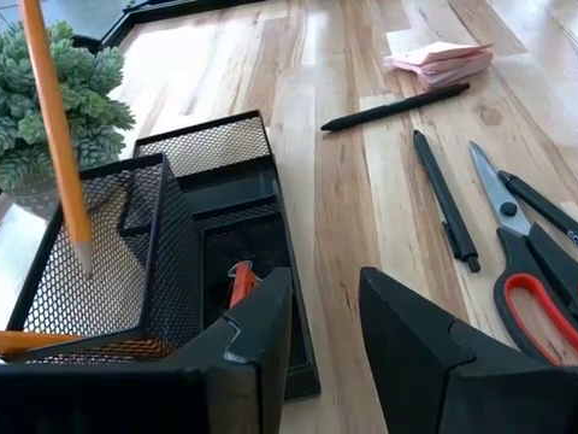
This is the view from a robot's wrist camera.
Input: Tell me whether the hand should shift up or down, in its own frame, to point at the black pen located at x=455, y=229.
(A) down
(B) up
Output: A
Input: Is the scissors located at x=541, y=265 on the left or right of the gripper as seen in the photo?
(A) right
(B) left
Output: A
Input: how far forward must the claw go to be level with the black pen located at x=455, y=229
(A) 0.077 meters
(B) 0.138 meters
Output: B
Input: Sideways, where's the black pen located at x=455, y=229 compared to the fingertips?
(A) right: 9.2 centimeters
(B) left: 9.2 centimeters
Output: A
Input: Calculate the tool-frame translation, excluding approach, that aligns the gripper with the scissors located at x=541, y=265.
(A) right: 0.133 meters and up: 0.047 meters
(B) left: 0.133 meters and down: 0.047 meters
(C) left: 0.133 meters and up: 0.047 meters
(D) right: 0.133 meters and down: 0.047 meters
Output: D
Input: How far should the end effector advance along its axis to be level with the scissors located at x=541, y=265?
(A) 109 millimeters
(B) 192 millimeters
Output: A
